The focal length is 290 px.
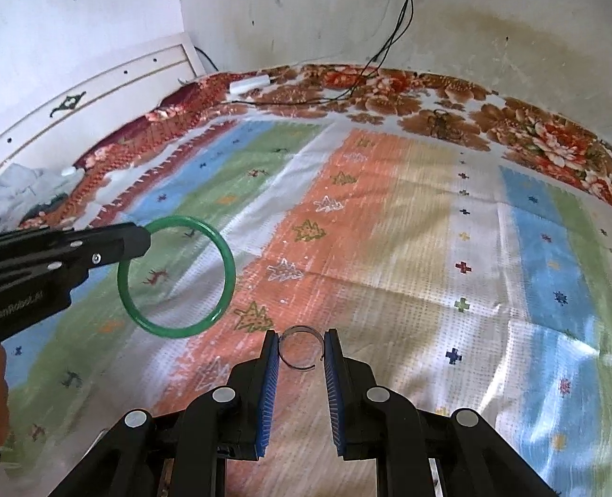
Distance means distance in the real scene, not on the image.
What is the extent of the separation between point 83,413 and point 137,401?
0.225 feet

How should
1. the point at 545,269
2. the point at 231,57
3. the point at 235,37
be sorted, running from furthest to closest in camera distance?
the point at 231,57
the point at 235,37
the point at 545,269

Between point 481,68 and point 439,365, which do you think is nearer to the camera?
point 439,365

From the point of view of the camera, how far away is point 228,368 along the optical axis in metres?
0.236

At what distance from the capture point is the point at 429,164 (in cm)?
47.3

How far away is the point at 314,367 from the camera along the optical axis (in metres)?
0.234

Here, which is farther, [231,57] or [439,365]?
[231,57]

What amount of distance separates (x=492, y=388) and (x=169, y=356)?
30.0 cm

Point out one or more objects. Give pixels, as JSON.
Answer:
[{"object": "thin open silver ring", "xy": [301, 348]}]

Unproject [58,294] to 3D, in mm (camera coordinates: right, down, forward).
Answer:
(-99, 16, 83)

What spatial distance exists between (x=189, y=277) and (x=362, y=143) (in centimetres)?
40.9

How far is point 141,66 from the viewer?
0.819 metres

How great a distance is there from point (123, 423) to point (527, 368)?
0.304 metres

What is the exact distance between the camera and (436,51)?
687 mm

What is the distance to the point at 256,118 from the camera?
695mm

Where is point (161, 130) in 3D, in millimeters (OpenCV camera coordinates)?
(-414, -351, 718)

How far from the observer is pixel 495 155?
0.521 metres

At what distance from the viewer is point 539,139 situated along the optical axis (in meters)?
0.550
